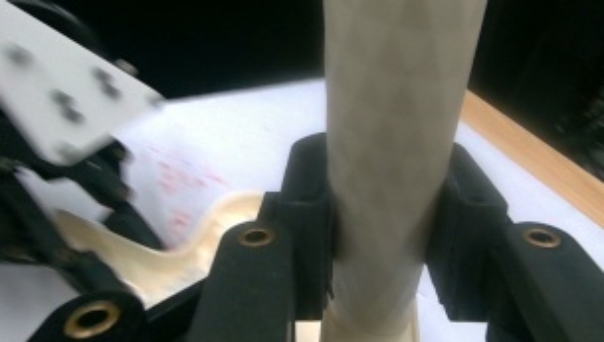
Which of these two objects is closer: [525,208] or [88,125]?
[88,125]

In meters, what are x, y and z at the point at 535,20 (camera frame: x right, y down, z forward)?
(0.726, -0.468, 1.259)

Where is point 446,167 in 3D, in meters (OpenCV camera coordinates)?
(0.027, -0.001, 0.079)

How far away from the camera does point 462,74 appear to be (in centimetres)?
6.6

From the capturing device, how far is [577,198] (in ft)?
1.324

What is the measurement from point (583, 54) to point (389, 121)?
1.561m

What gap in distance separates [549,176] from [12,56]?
452 millimetres

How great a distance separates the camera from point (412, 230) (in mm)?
84

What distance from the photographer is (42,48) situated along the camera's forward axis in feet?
0.533

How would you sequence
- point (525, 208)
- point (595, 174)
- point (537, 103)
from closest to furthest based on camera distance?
point (525, 208) → point (537, 103) → point (595, 174)

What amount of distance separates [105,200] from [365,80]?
8.78 inches

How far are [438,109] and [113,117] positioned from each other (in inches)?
5.97

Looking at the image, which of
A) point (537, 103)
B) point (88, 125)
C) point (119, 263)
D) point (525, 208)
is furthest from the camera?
point (537, 103)

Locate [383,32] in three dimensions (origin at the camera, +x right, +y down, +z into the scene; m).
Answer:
(0.012, -0.020, 0.059)

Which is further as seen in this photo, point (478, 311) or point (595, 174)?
point (595, 174)

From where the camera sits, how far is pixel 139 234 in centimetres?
25.7

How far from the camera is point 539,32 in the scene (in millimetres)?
1283

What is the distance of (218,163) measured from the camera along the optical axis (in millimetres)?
366

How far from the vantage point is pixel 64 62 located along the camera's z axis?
168 millimetres

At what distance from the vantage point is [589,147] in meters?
1.650

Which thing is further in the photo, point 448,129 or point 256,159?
point 256,159

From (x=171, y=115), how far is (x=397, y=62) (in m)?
0.380

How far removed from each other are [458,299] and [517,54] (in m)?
1.481
